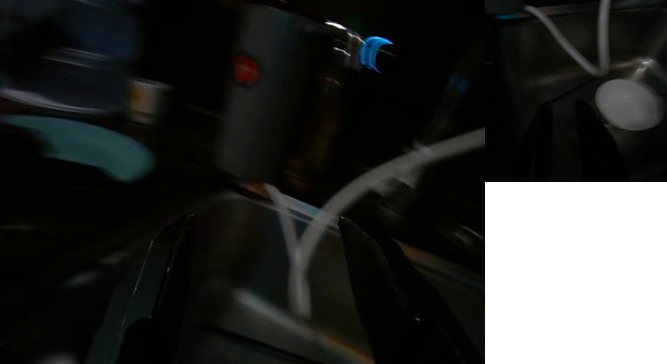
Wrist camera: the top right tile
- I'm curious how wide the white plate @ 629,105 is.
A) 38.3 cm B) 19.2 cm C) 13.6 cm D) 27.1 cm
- B) 19.2 cm
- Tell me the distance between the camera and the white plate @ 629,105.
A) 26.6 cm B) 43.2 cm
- B) 43.2 cm
